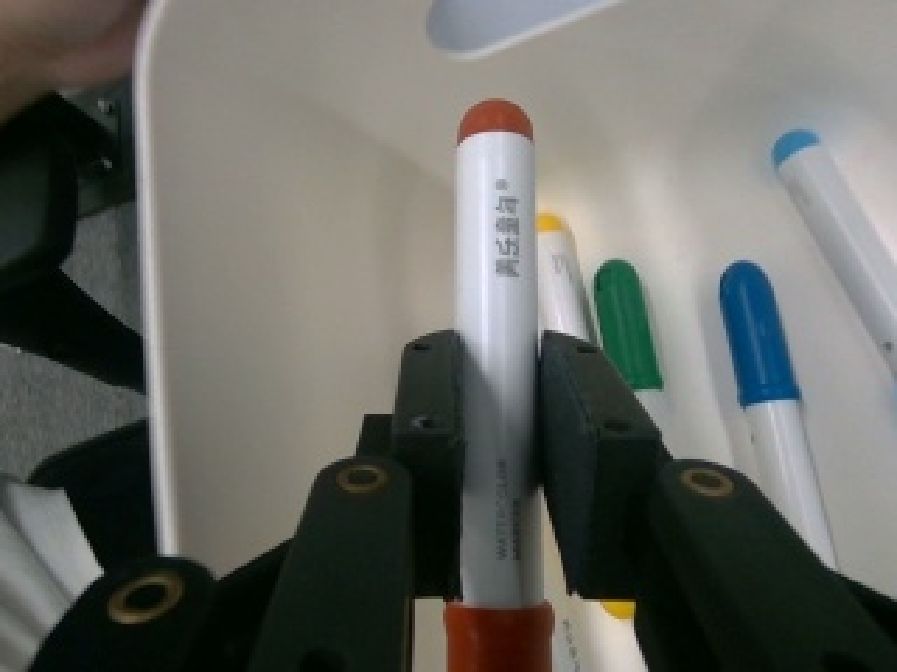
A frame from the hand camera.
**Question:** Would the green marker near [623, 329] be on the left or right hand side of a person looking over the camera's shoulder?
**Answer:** Right.

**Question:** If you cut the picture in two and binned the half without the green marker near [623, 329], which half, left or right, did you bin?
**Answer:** Left.

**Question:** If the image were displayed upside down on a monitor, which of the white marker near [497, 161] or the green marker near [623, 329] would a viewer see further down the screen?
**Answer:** The white marker.

